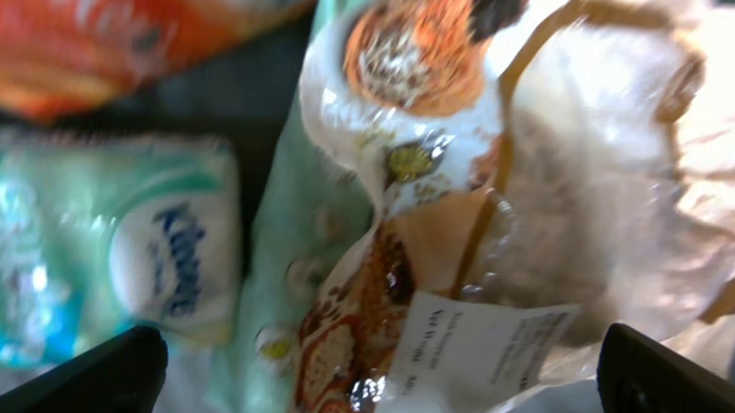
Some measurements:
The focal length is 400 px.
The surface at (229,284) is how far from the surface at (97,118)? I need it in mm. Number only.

54

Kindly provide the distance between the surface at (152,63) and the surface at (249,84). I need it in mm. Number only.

30

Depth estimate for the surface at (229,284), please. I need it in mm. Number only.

98

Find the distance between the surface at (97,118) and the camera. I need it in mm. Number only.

99

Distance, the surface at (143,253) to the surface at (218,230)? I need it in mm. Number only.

16

